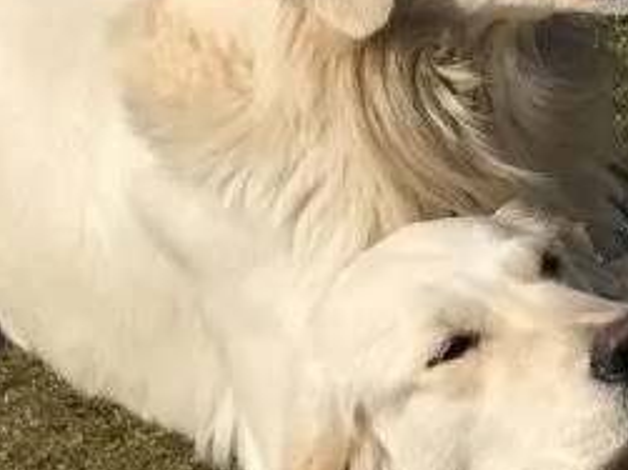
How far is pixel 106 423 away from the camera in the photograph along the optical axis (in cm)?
429

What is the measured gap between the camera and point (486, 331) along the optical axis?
115 inches

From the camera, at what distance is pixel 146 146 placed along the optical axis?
12.4 ft

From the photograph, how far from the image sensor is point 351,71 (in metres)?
3.47

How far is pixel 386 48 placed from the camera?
3.49m

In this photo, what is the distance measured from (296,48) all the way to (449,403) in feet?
2.71

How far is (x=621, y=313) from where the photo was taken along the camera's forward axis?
283 cm

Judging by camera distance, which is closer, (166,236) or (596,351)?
(596,351)

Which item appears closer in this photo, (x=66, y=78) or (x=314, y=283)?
(x=314, y=283)

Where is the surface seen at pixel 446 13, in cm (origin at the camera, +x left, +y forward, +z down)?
(-24, 351, -41)

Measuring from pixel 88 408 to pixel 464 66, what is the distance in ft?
4.32

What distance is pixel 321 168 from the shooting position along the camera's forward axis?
11.4 ft

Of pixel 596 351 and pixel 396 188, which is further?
pixel 396 188

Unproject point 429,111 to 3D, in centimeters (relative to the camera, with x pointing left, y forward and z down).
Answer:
(-21, 355, -23)

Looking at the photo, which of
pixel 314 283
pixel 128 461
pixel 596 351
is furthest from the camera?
pixel 128 461

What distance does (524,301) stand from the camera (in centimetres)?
295

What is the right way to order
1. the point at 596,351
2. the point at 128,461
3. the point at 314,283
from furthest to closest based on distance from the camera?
1. the point at 128,461
2. the point at 314,283
3. the point at 596,351

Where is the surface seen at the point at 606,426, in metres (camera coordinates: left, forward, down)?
(-0.42, 2.77, 0.28)

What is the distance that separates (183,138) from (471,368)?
90cm

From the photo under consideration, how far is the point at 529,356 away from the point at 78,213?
5.36 feet

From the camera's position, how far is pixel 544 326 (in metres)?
2.88

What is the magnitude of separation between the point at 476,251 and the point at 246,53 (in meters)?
0.70

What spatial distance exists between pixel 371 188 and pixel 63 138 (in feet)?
3.30
